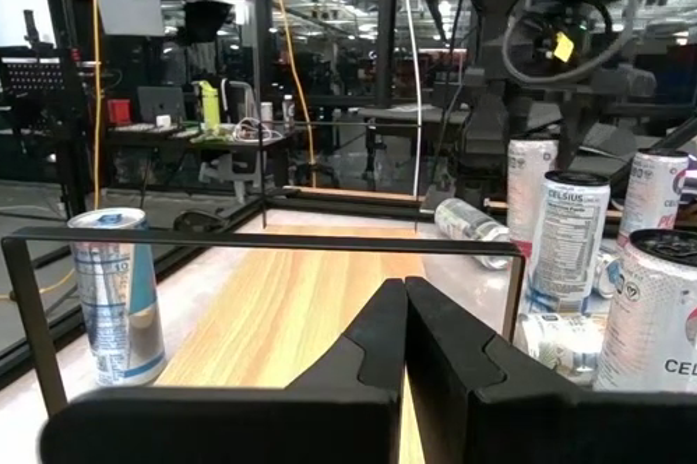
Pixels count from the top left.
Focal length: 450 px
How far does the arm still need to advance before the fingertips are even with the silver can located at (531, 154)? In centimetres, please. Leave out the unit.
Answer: 35.0
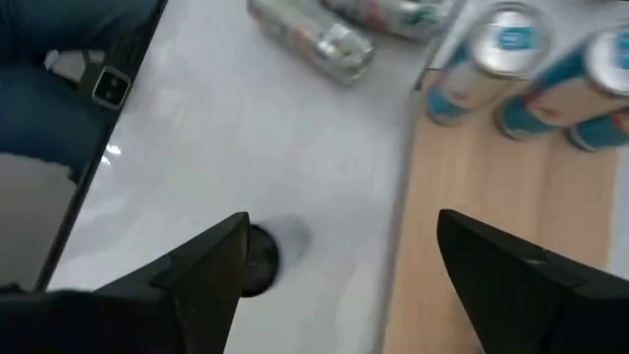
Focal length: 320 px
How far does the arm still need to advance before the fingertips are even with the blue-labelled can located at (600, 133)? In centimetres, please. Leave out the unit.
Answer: 17.5
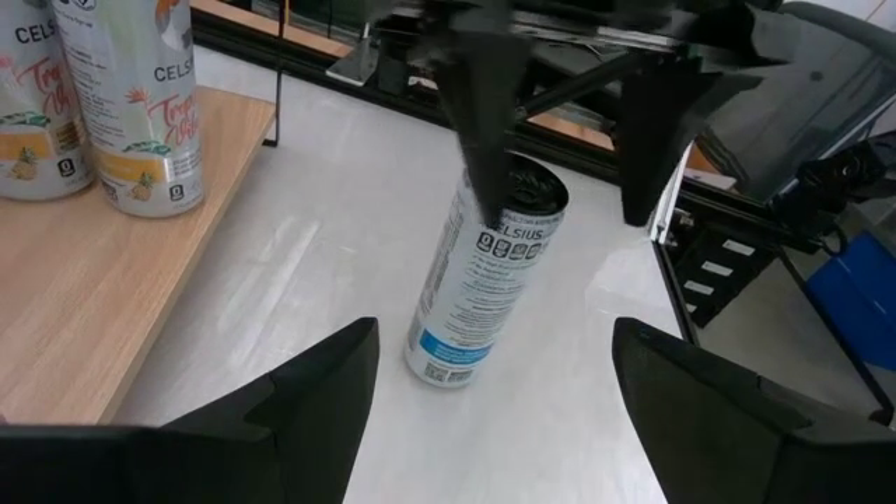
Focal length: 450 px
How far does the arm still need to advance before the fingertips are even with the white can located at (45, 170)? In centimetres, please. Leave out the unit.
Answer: 15.8
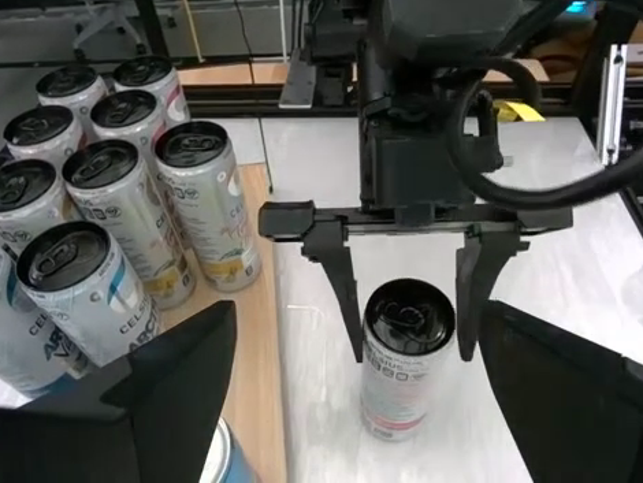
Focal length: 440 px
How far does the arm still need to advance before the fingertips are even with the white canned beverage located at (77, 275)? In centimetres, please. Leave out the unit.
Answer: 13.0
